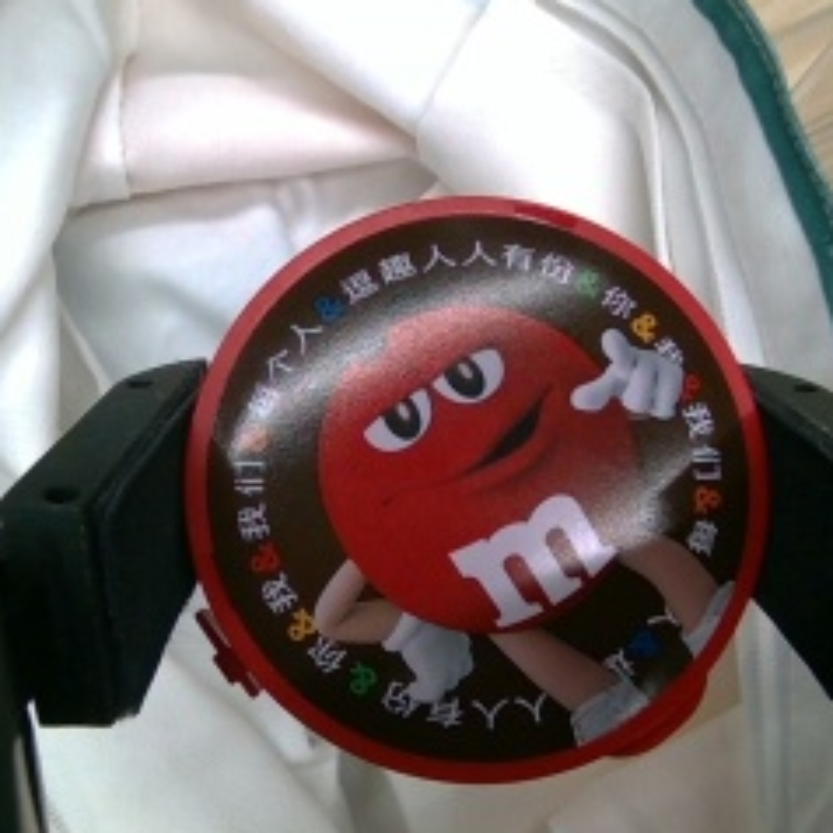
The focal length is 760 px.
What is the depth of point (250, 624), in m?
0.07
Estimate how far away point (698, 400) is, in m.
0.07
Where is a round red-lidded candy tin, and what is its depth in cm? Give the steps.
Pixel: (477, 498)
Edge pixels: (476, 201), (476, 782)
Size in pixels = 782 − 201 = 581 px
True size ≈ 5.6 cm
Depth = focal length × true size ÷ size in pixels = 760 × 5.6 ÷ 581 = 7.3 cm
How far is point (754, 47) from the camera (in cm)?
17.8
